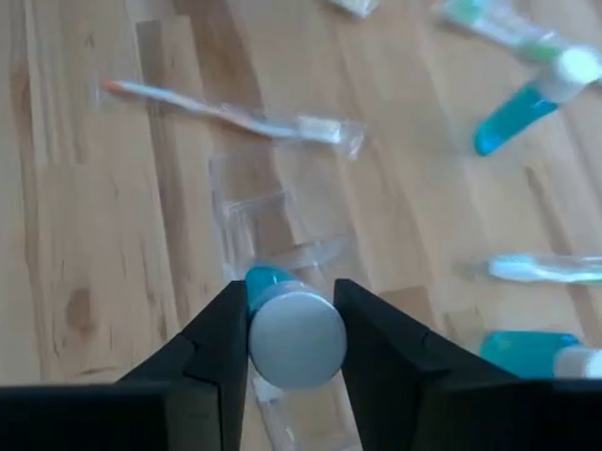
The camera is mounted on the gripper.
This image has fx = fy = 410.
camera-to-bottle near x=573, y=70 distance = 0.219 meters
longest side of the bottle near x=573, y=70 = 0.090 meters
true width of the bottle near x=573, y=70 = 0.022 meters
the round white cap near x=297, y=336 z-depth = 0.090 meters
